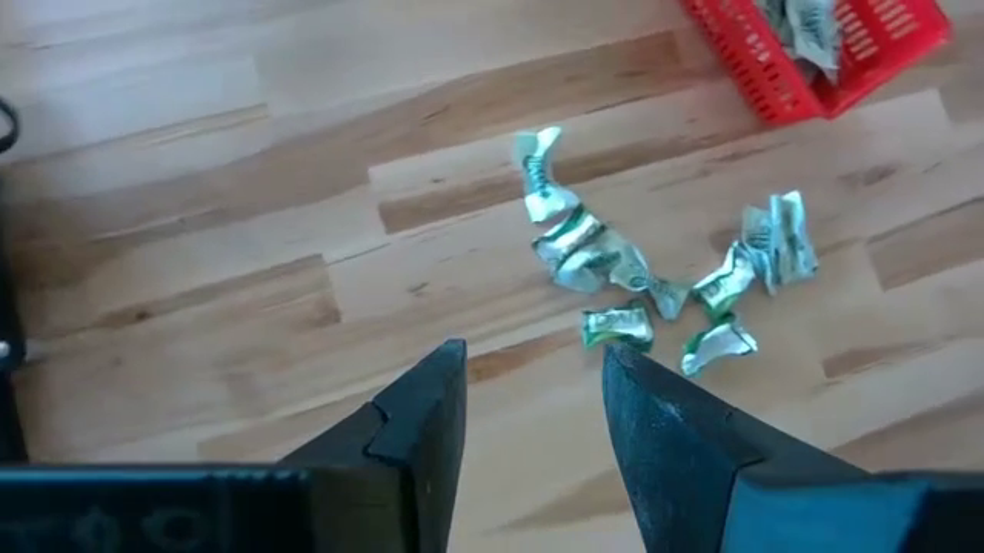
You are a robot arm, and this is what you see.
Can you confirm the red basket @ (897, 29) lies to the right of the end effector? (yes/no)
Yes.

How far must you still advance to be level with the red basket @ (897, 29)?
10.8 inches.

